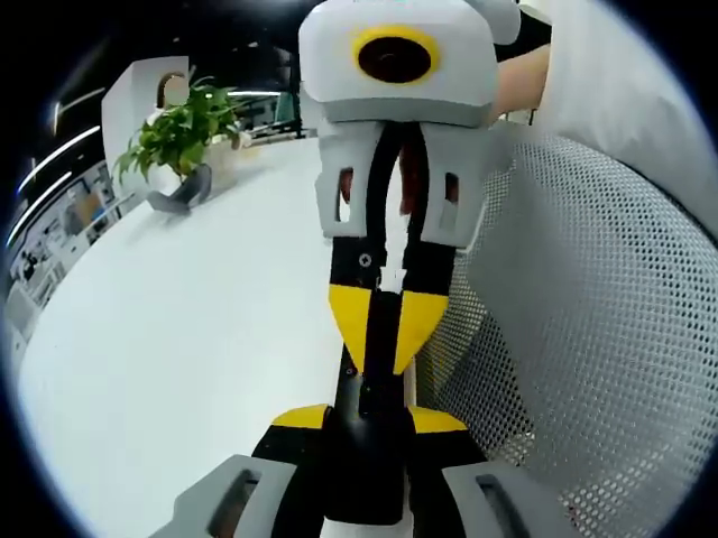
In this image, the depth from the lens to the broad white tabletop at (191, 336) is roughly 159 mm.
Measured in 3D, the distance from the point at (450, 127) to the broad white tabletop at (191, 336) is 234 mm.
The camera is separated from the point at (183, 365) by 138 mm.
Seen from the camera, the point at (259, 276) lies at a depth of 217 mm.
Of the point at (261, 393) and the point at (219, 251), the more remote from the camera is the point at (219, 251).
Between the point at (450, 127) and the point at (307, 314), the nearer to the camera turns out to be the point at (450, 127).
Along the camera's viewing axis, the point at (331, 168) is 95 mm out.
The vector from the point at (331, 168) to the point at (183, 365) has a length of 180 mm.
